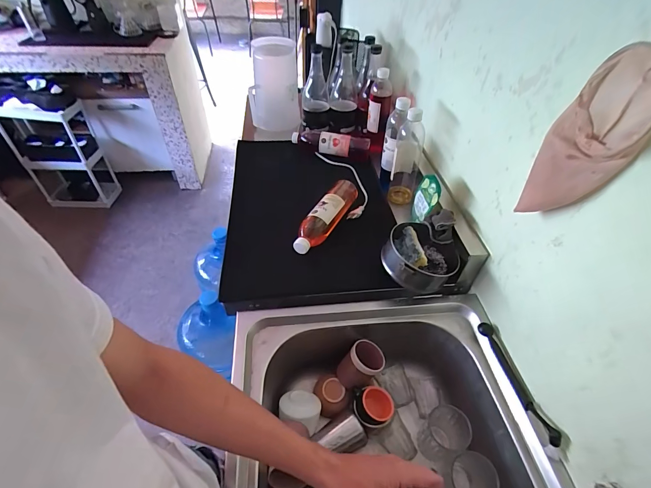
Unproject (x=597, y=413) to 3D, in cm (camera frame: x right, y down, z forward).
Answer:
(34.4, 21.5, 41.9)

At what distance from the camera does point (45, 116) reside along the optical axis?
1.590 meters

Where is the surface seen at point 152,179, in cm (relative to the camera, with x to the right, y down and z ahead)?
(-104.5, -38.8, 200.6)

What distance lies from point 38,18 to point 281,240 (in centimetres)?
193.6

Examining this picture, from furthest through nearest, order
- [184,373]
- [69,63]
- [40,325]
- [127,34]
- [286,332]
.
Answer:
[127,34] → [69,63] → [286,332] → [184,373] → [40,325]

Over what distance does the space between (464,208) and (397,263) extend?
0.206 metres

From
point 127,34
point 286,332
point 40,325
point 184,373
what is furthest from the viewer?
point 127,34

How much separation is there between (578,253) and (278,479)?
0.578m

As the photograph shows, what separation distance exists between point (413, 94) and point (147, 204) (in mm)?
1577

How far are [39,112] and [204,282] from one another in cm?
123.0

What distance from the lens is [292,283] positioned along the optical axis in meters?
0.780

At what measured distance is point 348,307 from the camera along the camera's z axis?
2.137 feet

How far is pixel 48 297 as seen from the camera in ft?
0.727

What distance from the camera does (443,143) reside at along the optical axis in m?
0.758

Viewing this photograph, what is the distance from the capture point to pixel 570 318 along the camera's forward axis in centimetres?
45.5

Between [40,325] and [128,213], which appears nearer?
[40,325]

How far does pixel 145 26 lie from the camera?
1775 millimetres

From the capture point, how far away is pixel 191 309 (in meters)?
1.120

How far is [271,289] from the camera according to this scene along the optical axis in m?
0.763

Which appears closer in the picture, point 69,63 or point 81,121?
point 69,63

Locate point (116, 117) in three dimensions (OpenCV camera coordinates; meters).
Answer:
(-1.114, -0.676, 1.769)

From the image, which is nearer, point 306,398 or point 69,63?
point 306,398

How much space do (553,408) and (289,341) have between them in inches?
16.82
